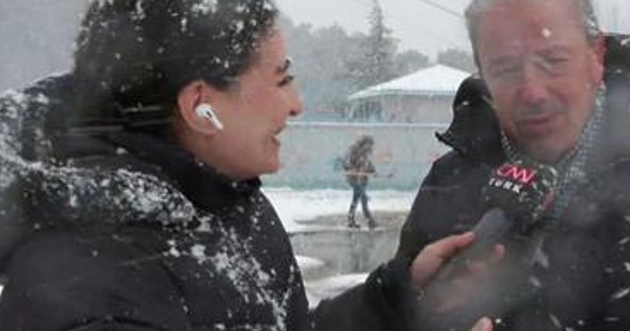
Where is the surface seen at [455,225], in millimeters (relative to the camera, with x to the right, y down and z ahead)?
(345, 146, 2192)

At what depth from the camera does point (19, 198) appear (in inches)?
54.1

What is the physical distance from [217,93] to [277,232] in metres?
0.35

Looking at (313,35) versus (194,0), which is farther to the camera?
(313,35)

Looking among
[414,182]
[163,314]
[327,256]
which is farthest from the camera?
[414,182]

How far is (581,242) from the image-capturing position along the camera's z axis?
6.39ft

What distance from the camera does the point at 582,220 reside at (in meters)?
1.97

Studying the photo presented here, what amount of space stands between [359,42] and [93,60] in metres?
63.0

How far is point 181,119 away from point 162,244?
247 millimetres

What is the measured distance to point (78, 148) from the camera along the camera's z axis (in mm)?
1499

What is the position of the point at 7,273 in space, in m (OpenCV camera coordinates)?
(-0.45, 0.16, 1.39)

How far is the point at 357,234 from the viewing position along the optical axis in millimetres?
16100

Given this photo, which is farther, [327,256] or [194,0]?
[327,256]

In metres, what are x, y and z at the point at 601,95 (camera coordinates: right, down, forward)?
(0.70, -0.18, 2.17)

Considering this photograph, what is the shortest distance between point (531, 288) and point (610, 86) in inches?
22.8

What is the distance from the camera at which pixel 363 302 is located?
1988 mm

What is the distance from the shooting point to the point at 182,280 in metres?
1.37

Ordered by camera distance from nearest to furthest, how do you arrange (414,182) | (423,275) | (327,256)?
(423,275) → (327,256) → (414,182)

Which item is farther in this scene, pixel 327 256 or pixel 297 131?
pixel 297 131

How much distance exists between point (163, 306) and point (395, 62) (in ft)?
208

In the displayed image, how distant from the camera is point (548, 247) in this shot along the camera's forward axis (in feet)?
6.41

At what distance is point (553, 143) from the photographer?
6.97ft

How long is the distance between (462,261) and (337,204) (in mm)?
21538
